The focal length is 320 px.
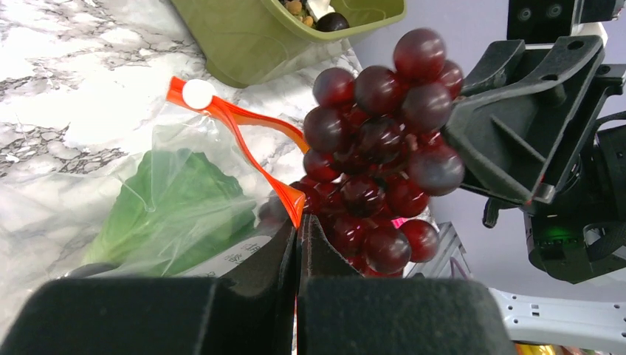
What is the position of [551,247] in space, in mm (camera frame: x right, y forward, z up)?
(200, 269, -56)

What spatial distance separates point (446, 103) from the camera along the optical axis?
0.399ft

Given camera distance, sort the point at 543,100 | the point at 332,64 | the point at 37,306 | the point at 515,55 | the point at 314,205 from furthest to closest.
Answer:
the point at 332,64 > the point at 515,55 > the point at 543,100 > the point at 314,205 > the point at 37,306

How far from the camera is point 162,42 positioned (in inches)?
16.27

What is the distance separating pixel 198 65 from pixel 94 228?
252mm

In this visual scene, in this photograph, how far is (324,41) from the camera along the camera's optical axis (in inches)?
14.60

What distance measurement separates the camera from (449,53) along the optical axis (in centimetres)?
65.4

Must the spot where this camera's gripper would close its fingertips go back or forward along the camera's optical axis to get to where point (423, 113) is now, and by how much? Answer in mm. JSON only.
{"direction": "back", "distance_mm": 27}

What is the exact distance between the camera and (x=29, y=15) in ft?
1.06

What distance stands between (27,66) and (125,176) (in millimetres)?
136

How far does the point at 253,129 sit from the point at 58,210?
25.5 centimetres

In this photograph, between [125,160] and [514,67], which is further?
[125,160]

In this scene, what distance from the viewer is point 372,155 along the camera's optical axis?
13.2 centimetres

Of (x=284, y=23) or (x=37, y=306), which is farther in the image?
(x=284, y=23)

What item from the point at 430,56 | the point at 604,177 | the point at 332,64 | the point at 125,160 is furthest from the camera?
the point at 332,64

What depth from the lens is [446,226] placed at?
79.0 cm

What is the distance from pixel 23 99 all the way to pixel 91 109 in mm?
53

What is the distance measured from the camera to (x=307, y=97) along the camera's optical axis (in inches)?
22.83

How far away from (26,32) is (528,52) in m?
0.45

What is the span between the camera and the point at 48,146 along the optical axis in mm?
301

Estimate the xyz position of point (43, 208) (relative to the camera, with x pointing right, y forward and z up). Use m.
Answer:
(-0.246, 0.285, -0.024)

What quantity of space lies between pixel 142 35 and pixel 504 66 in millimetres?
406

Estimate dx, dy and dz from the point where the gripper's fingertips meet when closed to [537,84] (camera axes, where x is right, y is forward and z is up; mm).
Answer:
(123, 16, 69)

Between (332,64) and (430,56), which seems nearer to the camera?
(430,56)

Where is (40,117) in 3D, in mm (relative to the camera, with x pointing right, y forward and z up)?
(-264, 304, 62)

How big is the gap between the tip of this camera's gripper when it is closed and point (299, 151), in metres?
0.38

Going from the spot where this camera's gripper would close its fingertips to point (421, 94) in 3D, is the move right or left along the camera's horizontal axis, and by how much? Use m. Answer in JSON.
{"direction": "right", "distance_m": 0.048}
